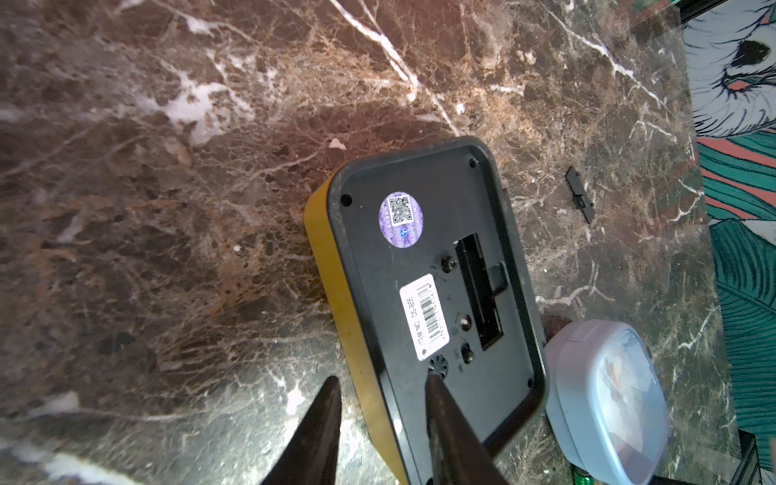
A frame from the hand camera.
<question>If the gripper's fingertips can go 4 in, is the round purple sticker at (400, 209) close enough to reach in a straight line? Answer yes or no.</question>
<answer>Yes.</answer>
<question>On which side of the white barcode label at (418, 295) does the gripper appear in the picture, right or left?</question>
<answer>Left.</answer>
<question>Direction in the image for moving the round purple sticker at (400, 209) to the white barcode label at (418, 295)? Answer up or down.</question>
<answer>Down.</answer>
